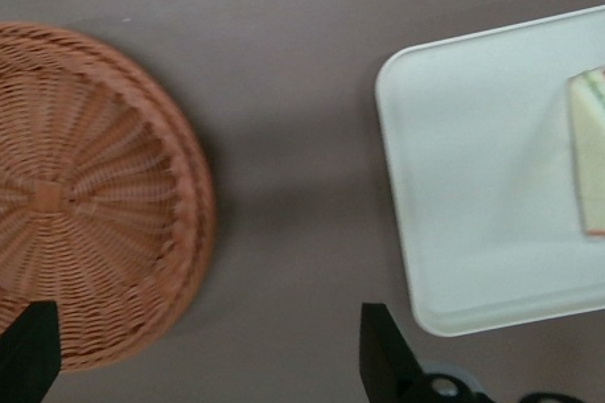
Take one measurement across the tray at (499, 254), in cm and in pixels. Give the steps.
Physical size: about 26.7 cm
Edge pixels: (518, 24), (570, 314)
Apparent size = sqrt((570 - 518)^2 + (314 - 24)^2) = 295 px
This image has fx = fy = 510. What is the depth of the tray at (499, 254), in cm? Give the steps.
Distance from the camera = focal length * physical size / apparent size = 510 * 26.7 / 295 = 46.2 cm
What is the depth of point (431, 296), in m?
0.467
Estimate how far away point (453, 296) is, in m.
0.467
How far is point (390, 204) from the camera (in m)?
0.454
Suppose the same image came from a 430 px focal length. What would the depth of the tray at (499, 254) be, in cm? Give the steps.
Distance from the camera = focal length * physical size / apparent size = 430 * 26.7 / 295 = 38.9 cm
